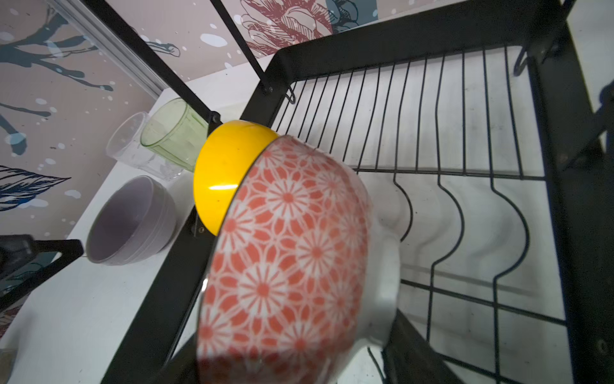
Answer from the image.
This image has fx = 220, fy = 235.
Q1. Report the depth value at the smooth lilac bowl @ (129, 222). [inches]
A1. The smooth lilac bowl @ (129, 222) sits about 12.8in away.

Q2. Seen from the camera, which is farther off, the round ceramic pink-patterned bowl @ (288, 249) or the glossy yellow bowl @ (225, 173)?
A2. It would be the glossy yellow bowl.

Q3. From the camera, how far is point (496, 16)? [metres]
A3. 0.204m from the camera.

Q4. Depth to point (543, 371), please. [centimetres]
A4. It's about 13.1cm away.

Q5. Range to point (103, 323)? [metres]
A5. Depth: 0.296m.

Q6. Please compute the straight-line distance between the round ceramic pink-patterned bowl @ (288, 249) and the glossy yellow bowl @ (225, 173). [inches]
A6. About 4.7in apart.

